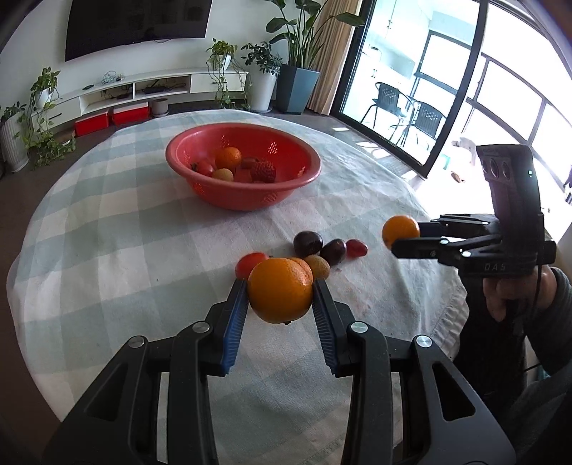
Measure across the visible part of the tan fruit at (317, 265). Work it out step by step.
Actual size ≈ 2.8 cm
Opposite edges: (311, 255), (325, 278)
Apparent size = sqrt((325 - 311)^2 + (278 - 255)^2) = 27 px
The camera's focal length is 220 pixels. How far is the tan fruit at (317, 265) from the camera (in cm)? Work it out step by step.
Distance = focal length * actual size / apparent size = 220 * 2.8 / 27 = 22.8 cm
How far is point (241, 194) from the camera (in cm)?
22.9
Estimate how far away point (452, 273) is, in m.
0.269
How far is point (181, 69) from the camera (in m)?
1.510
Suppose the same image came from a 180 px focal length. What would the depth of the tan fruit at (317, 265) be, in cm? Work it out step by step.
Distance = focal length * actual size / apparent size = 180 * 2.8 / 27 = 18.7 cm
